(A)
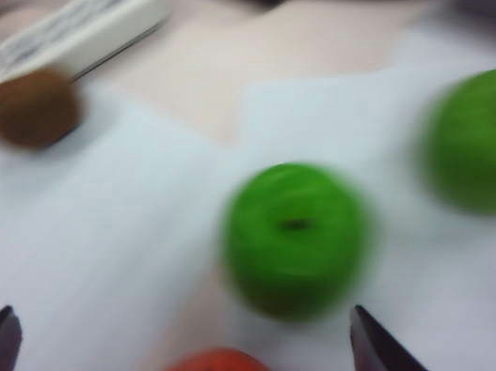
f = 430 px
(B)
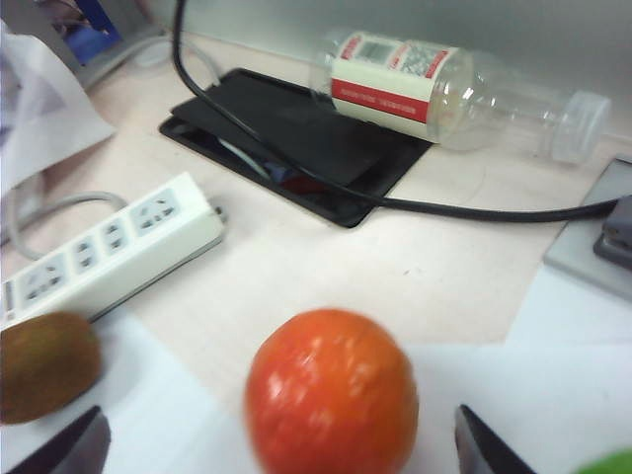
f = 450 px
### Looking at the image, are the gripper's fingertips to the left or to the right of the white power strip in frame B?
Right.

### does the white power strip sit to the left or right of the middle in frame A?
Left.

